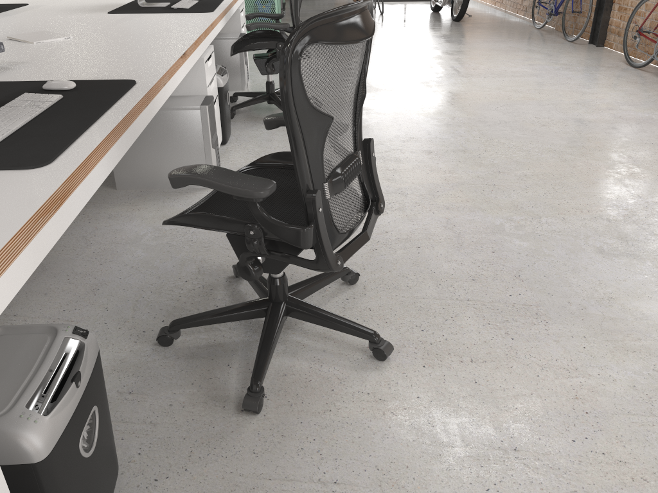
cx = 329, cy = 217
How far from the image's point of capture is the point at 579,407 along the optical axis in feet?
5.43

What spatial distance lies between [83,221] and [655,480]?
248cm

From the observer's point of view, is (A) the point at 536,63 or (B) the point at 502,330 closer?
(B) the point at 502,330

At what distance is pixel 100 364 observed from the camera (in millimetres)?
1311

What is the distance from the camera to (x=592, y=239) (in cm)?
255

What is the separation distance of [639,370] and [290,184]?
4.13ft

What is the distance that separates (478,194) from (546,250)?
0.61 meters

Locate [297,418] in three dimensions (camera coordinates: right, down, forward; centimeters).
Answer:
(-9, 57, 162)

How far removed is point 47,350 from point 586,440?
138 cm

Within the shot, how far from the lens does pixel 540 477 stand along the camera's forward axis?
1443 mm

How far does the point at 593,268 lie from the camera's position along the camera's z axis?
2.34 m

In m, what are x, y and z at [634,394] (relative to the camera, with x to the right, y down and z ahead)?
(0.91, 0.53, 1.70)

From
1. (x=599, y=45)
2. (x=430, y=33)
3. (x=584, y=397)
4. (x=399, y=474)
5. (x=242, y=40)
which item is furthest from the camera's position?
(x=430, y=33)

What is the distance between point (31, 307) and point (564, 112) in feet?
12.6

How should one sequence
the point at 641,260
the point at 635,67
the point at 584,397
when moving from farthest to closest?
1. the point at 635,67
2. the point at 641,260
3. the point at 584,397

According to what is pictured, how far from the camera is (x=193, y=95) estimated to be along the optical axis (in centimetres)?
307

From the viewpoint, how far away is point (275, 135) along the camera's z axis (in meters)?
3.88

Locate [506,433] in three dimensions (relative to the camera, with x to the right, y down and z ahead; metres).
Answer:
(0.49, 0.60, 1.57)

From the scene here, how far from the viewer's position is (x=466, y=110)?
4.42m

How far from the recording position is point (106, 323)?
6.63 ft

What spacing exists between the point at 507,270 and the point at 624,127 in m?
2.32

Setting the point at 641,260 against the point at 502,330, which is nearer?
the point at 502,330

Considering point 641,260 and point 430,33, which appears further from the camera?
point 430,33
